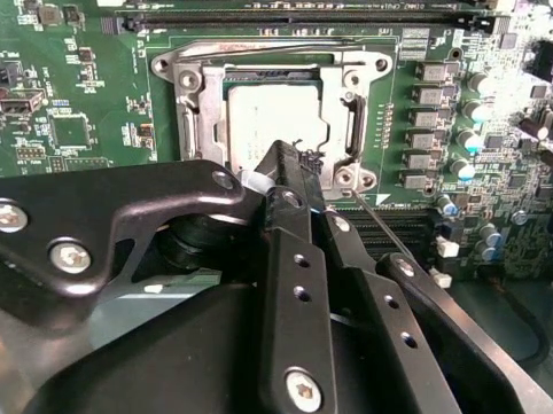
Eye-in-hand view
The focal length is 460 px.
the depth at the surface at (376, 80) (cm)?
19.9 centimetres.

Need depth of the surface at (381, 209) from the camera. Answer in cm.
23.1 centimetres.

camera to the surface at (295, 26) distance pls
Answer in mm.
184 millimetres.

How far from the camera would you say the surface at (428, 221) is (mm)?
233 millimetres.

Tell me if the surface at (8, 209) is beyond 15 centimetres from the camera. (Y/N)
N.

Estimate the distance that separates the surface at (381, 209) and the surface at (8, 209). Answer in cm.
18.5 centimetres.

